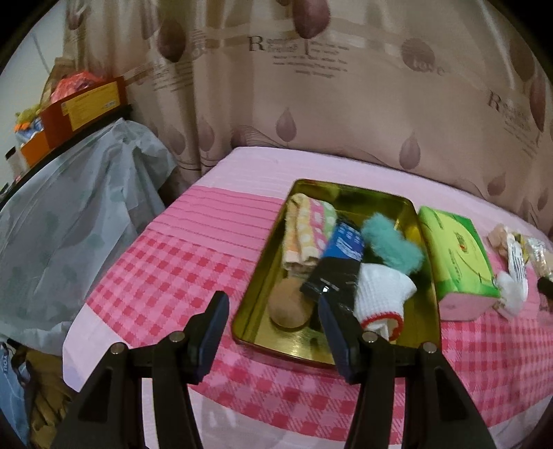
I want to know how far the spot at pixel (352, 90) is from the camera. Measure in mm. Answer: In this image, the depth of the spot at pixel (352, 90) is roughly 332 millimetres.
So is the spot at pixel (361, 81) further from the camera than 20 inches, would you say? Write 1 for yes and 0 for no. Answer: 0
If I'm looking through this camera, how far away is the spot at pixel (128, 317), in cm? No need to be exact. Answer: Seen from the camera, the spot at pixel (128, 317) lies at a depth of 19 centimetres.
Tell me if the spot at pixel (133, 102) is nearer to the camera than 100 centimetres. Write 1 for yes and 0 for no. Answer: 1
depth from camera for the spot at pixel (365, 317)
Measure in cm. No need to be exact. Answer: From the viewpoint of this photo, the spot at pixel (365, 317) is 15 centimetres away.
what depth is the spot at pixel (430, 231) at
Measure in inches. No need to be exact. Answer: Looking through the camera, the spot at pixel (430, 231) is about 8 inches away.
